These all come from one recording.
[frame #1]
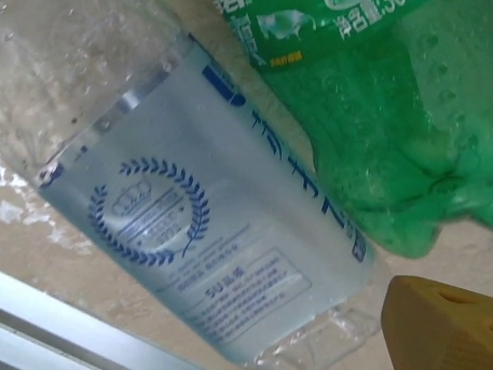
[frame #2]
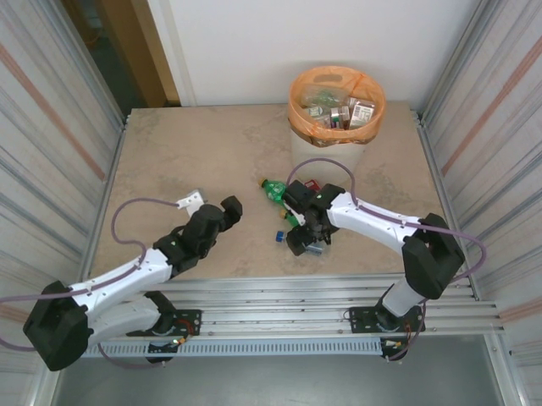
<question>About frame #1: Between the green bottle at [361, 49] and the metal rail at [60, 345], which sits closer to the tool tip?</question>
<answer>The green bottle</answer>
